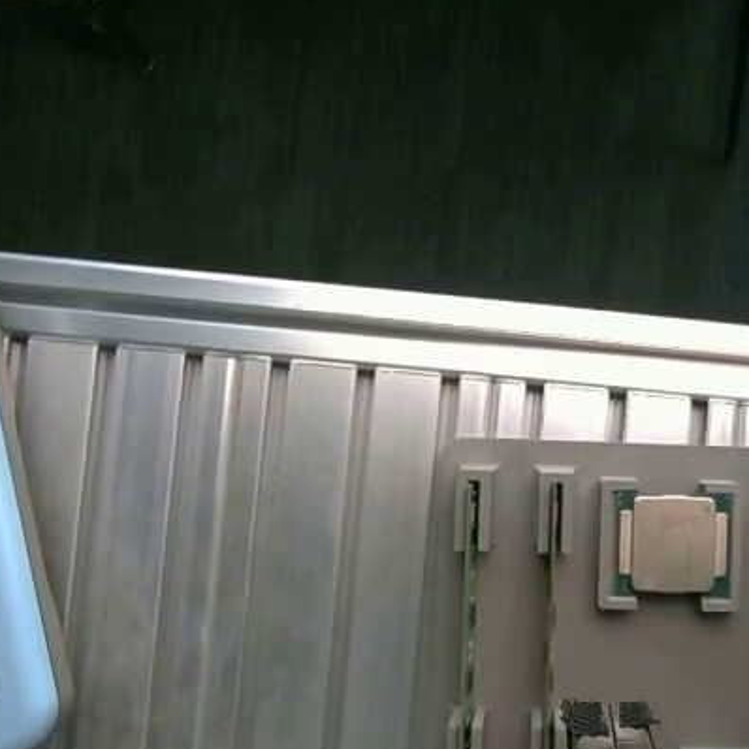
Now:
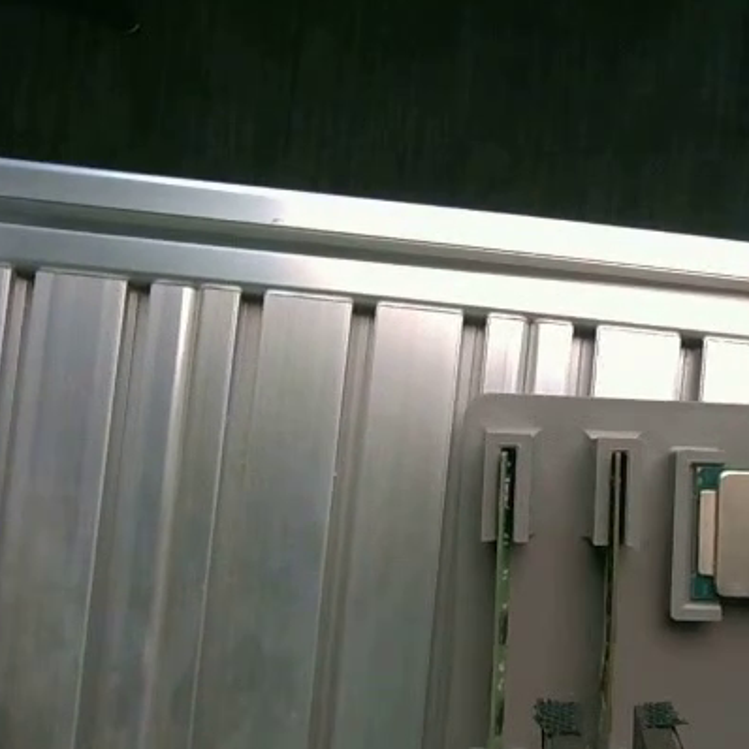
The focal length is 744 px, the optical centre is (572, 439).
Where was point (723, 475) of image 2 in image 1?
[637, 499]
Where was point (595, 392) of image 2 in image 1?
[543, 434]
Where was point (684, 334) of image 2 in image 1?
[611, 389]
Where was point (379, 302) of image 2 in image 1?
[377, 367]
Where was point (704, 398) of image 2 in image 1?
[626, 438]
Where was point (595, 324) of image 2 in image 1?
[543, 382]
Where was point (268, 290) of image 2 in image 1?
[292, 359]
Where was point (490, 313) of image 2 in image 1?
[462, 375]
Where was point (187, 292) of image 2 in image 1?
[230, 361]
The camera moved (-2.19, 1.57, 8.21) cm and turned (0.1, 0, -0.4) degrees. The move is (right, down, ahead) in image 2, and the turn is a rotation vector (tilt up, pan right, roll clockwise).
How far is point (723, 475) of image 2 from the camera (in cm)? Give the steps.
Match in image 1: (637, 499)
Lens distortion: small
Corrected for the turn = (637, 499) rotated by (-0.1, 0, 0.4) degrees = (637, 501)
Shift in x = 637 - 723 = -86 px
Pixels from centre = 637 - 572 = 65 px
Depth = (focal length * move right - pixels from centre * move ahead) / shift = (744 * (-2.19) - 65 * 8.21) / (-86) = (-1629.36 - 533.65) / (-86) = -2163.01 / (-86) = 25.2 cm
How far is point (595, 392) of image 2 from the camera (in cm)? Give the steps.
Match in image 1: (543, 434)
Lens distortion: small
Corrected for the turn = (543, 434) rotated by (-0.1, 0, 0.4) degrees = (543, 435)
Shift in x = 543 - 595 = -52 px
Pixels from centre = 543 - 572 = -29 px
Depth = (focal length * move right - pixels from centre * move ahead) / shift = (744 * (-2.19) - (-29) * 8.21) / (-52) = (-1629.36 - (-238.09)) / (-52) = -1391.27 / (-52) = 26.8 cm
